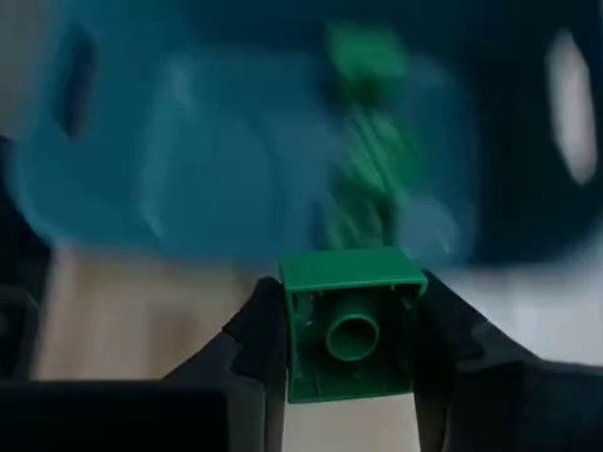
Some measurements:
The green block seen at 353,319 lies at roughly 9.4 cm from the camera.
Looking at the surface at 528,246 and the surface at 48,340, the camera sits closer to the surface at 528,246.
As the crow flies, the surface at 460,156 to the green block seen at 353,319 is 15.1 cm.
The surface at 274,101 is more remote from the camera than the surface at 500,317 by 3.0 cm.
